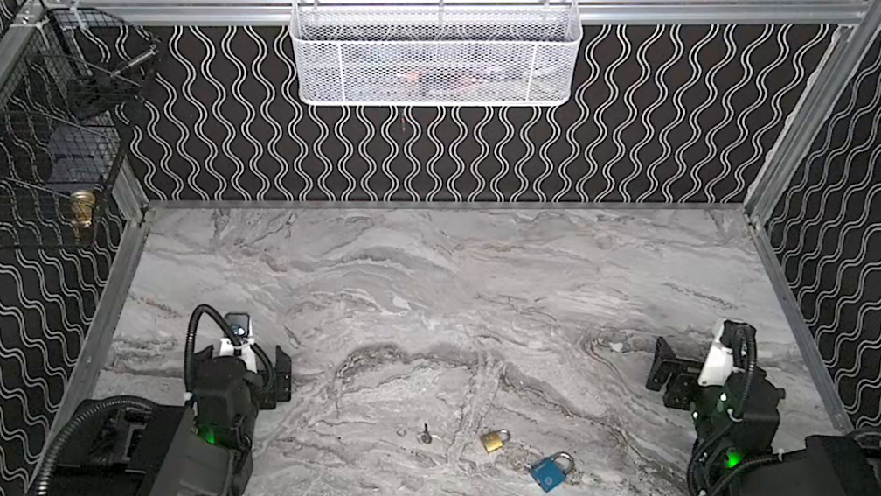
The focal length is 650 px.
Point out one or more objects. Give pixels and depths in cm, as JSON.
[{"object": "blue padlock", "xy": [552, 472], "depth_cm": 89.9}, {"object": "brass object in basket", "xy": [81, 199], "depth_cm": 82.6}]
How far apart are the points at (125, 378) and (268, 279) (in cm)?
27.3
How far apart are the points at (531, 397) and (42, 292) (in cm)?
74.3
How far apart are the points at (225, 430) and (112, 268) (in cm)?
58.8
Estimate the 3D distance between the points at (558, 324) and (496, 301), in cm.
10.8
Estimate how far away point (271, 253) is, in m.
1.15
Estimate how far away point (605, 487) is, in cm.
89.4
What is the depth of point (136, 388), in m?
0.99
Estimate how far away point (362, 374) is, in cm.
100.3
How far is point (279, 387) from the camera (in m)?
0.91
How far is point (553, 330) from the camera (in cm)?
105.3
